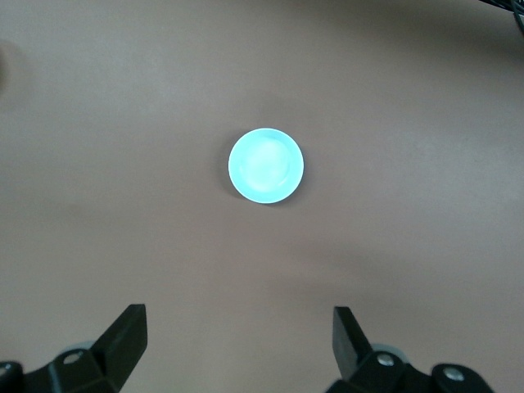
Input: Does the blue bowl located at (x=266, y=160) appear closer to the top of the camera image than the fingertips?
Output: Yes.
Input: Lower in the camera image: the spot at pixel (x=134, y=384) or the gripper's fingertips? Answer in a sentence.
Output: The spot at pixel (x=134, y=384) is lower in the camera image.
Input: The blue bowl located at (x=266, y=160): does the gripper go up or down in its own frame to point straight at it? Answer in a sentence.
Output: Go up.
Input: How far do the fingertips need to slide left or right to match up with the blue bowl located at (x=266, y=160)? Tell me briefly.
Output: Just about 1.9cm to the right.
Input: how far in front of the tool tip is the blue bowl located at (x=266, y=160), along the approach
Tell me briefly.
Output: About 39.1cm along the axis.
